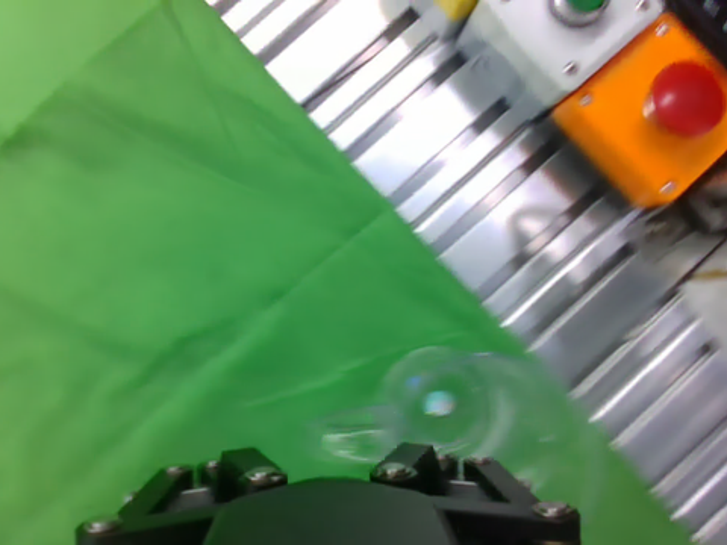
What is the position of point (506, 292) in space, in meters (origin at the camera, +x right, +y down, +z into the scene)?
(0.089, 0.013, 0.428)

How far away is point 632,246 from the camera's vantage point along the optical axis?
0.433 meters

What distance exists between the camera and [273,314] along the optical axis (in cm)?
41.5

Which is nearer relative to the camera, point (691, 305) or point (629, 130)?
point (629, 130)

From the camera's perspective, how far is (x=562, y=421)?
424mm

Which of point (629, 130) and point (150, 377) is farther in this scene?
point (150, 377)

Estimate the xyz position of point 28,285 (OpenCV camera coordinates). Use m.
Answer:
(-0.201, 0.008, 0.405)

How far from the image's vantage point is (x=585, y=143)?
390mm

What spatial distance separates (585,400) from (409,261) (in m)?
0.139

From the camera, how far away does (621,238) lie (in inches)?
17.06

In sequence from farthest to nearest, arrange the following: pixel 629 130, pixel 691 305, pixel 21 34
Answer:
pixel 691 305 → pixel 21 34 → pixel 629 130

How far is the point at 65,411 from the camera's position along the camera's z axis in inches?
16.03

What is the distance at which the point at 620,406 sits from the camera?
432 mm

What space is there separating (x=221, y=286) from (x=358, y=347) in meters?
0.091

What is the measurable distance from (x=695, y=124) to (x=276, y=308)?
9.76 inches

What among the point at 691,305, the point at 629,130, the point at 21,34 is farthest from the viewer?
the point at 691,305

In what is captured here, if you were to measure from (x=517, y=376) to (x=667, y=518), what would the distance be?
0.404 ft

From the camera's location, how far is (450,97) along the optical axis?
42.7cm

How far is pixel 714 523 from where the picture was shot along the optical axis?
1.425 feet

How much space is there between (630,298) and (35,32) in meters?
0.397

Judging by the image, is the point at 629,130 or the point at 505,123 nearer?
the point at 629,130

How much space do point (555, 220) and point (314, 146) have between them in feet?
0.514

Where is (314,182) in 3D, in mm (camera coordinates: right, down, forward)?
(-30, -55, 417)
